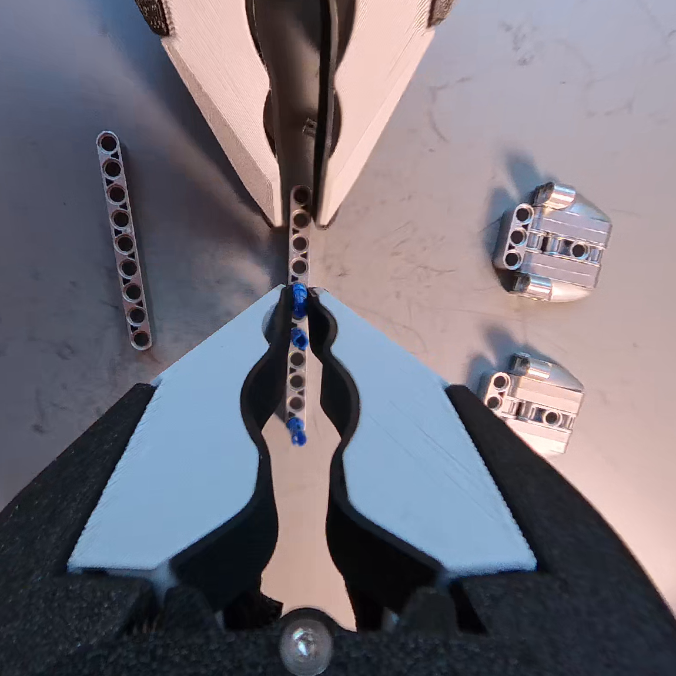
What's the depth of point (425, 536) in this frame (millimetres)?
approx. 68mm
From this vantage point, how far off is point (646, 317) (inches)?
approx. 7.7in
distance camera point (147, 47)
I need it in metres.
approx. 0.155m
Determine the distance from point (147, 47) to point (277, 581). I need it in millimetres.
approx. 198mm
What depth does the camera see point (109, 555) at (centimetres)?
approx. 6.2cm
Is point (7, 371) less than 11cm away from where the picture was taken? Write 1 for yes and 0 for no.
0
